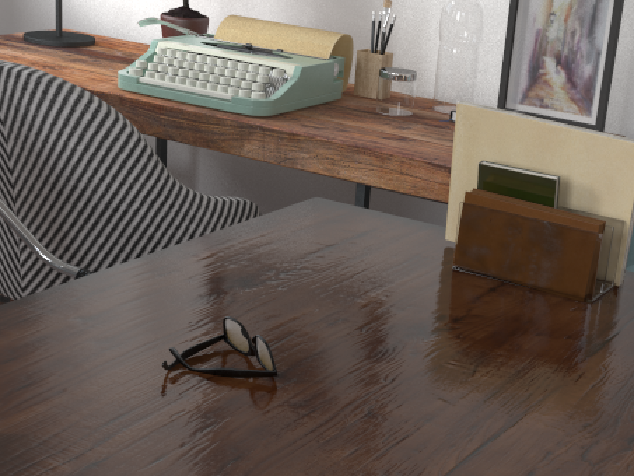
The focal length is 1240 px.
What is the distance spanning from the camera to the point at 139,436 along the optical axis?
4.22ft

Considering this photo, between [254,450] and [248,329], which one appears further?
[248,329]

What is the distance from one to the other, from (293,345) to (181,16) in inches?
82.6

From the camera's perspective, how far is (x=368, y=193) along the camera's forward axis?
280cm

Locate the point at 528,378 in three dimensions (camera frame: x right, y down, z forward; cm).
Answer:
(26, 17, 150)

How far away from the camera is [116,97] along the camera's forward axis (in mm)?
3028

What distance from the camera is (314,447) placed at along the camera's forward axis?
4.22 ft

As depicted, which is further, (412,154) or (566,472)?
(412,154)

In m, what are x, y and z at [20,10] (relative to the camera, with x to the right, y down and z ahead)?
(-0.95, -0.73, 4.20)

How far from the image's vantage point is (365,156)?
106 inches

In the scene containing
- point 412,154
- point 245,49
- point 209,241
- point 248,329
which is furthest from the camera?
point 245,49

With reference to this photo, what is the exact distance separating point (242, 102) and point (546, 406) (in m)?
1.60

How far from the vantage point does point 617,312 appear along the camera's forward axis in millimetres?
1761

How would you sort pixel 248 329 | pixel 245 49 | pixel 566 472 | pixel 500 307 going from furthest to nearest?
pixel 245 49, pixel 500 307, pixel 248 329, pixel 566 472

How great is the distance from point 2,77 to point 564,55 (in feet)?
4.41

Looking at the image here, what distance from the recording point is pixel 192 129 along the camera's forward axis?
2931 mm

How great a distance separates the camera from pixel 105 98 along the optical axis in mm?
3047

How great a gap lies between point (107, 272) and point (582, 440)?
747mm

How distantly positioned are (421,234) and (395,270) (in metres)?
0.21

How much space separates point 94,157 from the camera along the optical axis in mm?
2489

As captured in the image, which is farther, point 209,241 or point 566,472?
point 209,241

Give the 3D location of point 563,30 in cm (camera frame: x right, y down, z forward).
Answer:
(60, -50, 304)

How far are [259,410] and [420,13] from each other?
2.25m
